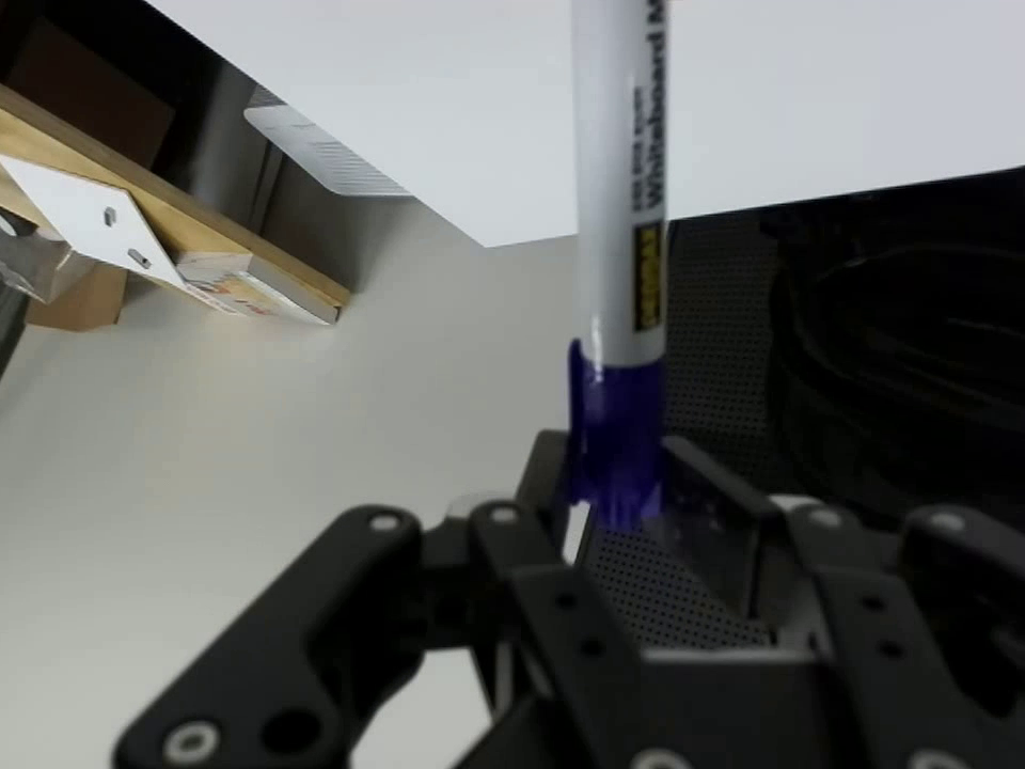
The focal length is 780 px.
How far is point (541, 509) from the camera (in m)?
0.132
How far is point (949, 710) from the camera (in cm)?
7.6
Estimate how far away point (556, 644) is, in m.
0.089
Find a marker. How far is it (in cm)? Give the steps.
Pixel: (618, 215)
Endpoints: (578, 263), (667, 264)
Apparent size = √((667 − 578)² + (264 − 263)²) = 89 px
True size ≈ 1.6 cm
Depth = focal length × true size / apparent size = 780 × 1.6 / 89 = 14.0 cm
